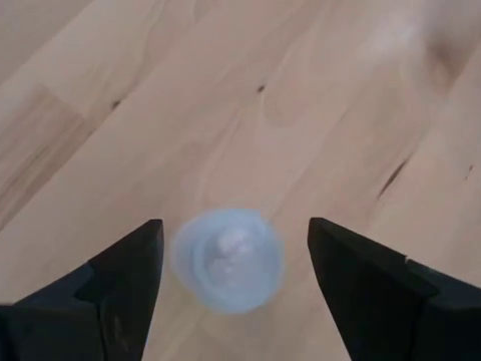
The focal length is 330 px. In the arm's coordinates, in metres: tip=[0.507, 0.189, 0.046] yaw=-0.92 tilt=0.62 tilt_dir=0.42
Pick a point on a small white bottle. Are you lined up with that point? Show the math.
Small white bottle: pixel (226, 263)
Where the gripper would land, going straight down: (217, 240)
Error right in the picture ≈ 0.004 m
Error up in the picture ≈ -0.011 m
Picture right, in the arm's axes = (cos(yaw), sin(yaw)) = (cos(-0.92), sin(-0.92)) = (0.606, -0.796)
Picture up, in the arm's axes = (-sin(yaw), cos(yaw)) = (0.796, 0.606)
Move = error right × picture right + error up × picture up = 0.004 × (0.606, -0.796) + (-0.011) × (0.796, 0.606) = (-0.006, -0.010) m
Target = tip + move = (0.507, 0.189) + (-0.006, -0.010) = (0.501, 0.179) m
Distance to move = √((-0.006)² + (-0.010)²) = 0.012 m
Lined up (within 0.02 m)? 0.012 < 0.02, so yes
